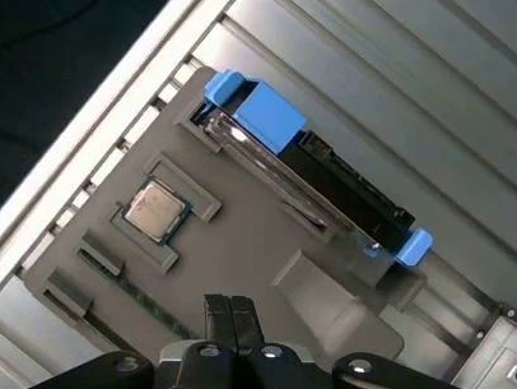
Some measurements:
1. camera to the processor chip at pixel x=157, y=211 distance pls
35.1 centimetres
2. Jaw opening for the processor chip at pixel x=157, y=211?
3.5 centimetres
